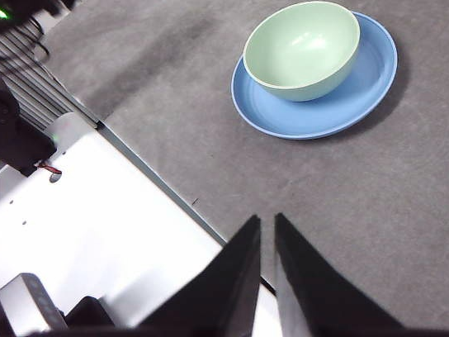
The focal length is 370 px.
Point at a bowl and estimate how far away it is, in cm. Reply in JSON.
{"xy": [300, 51], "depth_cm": 47.6}
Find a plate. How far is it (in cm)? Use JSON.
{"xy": [320, 117], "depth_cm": 42.2}
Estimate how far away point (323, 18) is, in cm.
45.2
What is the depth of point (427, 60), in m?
0.428
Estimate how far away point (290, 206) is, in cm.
38.3
